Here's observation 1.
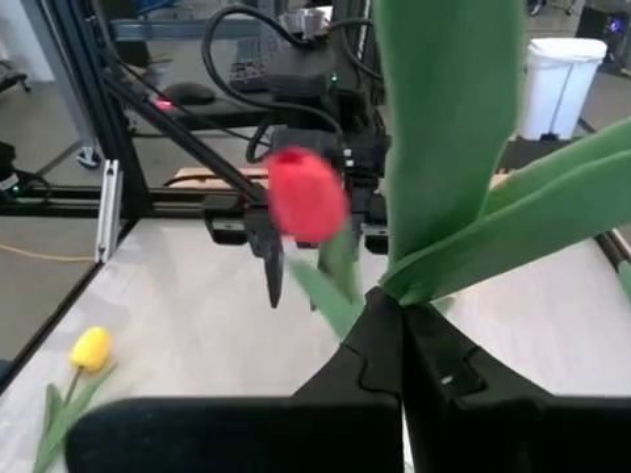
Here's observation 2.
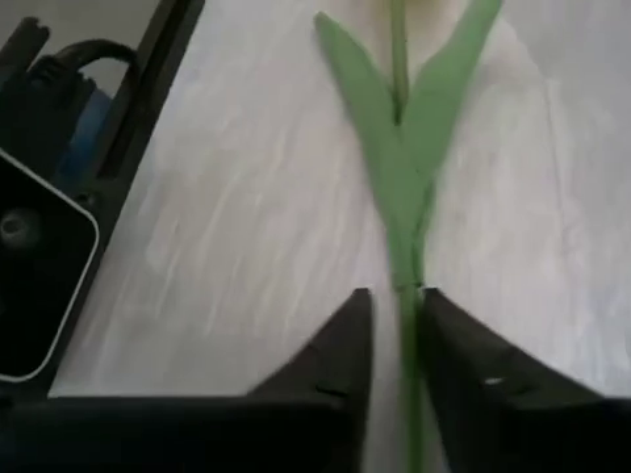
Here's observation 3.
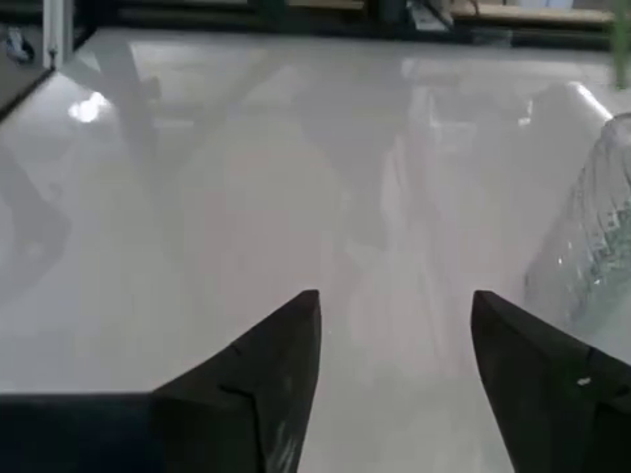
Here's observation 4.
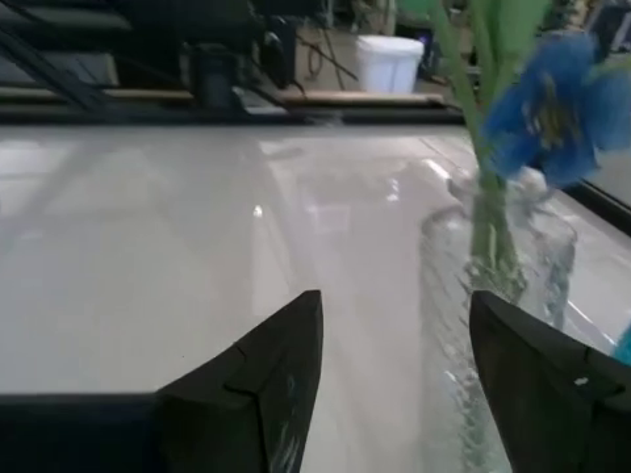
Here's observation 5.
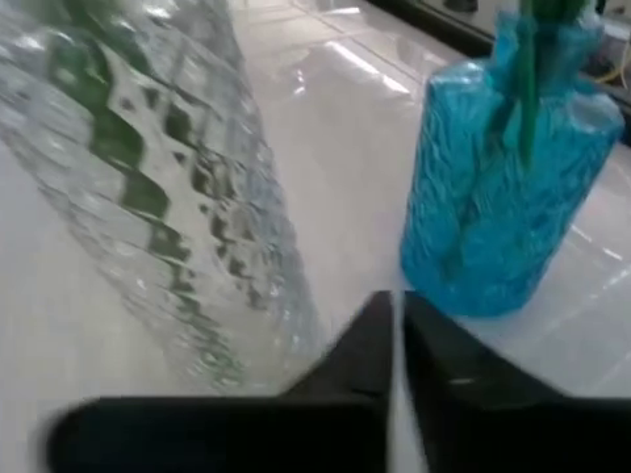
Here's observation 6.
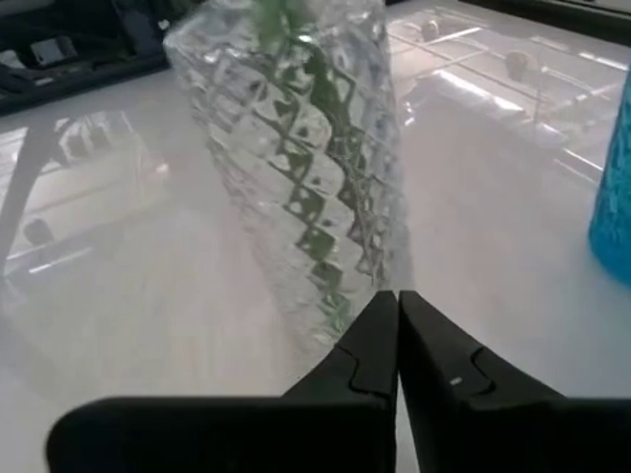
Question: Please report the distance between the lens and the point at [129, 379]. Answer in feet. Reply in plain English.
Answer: The photo places the point at [129, 379] at a depth of 0.6 ft.

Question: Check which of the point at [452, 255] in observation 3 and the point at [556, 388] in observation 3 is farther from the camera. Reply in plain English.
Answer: Of the point at [452, 255] in observation 3 and the point at [556, 388] in observation 3, the one sitting further away is the point at [452, 255] in observation 3.

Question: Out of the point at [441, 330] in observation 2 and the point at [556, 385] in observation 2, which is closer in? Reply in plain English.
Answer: Between the point at [441, 330] in observation 2 and the point at [556, 385] in observation 2, the one closer to the camera is the point at [556, 385] in observation 2.

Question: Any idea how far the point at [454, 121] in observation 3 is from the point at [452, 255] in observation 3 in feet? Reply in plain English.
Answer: A string stretched from the point at [454, 121] in observation 3 to the point at [452, 255] in observation 3 would measure 0.6 ft.

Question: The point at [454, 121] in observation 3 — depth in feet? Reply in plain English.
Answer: The camera sees the point at [454, 121] in observation 3 at a depth of 1.3 ft.

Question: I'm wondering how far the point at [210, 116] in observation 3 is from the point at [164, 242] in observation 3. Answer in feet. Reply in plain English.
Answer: From the point at [164, 242] in observation 3 to the point at [210, 116] in observation 3 it is 0.5 ft.

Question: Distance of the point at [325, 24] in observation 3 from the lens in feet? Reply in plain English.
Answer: The camera sees the point at [325, 24] in observation 3 at a depth of 1.8 ft.

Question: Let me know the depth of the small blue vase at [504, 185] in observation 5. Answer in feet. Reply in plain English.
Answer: Measured from the camera, the small blue vase at [504, 185] in observation 5 is 0.5 ft away.

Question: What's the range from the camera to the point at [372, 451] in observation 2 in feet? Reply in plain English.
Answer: The point at [372, 451] in observation 2 appears at a camera distance of 0.3 ft.

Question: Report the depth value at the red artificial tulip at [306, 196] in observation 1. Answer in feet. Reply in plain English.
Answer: Relative to the camera, the red artificial tulip at [306, 196] in observation 1 sits at a depth of 0.7 ft.

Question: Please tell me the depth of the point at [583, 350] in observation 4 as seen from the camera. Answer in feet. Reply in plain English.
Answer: The range from the camera to the point at [583, 350] in observation 4 is 0.2 ft.

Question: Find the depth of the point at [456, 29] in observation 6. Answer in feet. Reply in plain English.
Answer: From where the picture was taken, the point at [456, 29] in observation 6 is about 1.4 ft away.

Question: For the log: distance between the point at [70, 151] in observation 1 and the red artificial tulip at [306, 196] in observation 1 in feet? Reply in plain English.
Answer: A string stretched from the point at [70, 151] in observation 1 to the red artificial tulip at [306, 196] in observation 1 would measure 10.2 ft.

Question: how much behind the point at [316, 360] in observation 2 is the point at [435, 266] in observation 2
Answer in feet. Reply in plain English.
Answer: Along the optical axis, the point at [435, 266] in observation 2 is offset behind the point at [316, 360] in observation 2 by 0.1 ft.

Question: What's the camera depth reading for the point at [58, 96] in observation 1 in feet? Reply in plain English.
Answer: The range from the camera to the point at [58, 96] in observation 1 is 11.9 ft.

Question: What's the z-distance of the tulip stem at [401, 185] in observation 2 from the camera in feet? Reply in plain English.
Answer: From the lens, the tulip stem at [401, 185] in observation 2 is about 0.3 ft away.

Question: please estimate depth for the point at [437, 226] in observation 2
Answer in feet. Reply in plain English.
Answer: In camera coordinates, the point at [437, 226] in observation 2 has a depth of 0.3 ft.

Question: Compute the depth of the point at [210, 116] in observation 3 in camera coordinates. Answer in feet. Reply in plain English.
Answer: The distance from the camera to the point at [210, 116] in observation 3 is 1.4 ft.

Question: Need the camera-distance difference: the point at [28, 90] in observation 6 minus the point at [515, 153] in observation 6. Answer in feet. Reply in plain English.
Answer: The point at [28, 90] in observation 6 is more remote from the camera than the point at [515, 153] in observation 6 by 0.8 ft.

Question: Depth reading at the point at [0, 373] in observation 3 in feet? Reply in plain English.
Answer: The point at [0, 373] in observation 3 has a depth from the camera of 0.8 ft.

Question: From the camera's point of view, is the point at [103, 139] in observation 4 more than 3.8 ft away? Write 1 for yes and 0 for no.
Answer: 0

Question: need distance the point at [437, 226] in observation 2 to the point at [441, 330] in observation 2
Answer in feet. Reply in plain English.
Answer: The distance of the point at [437, 226] in observation 2 from the point at [441, 330] in observation 2 is about 0.1 ft.

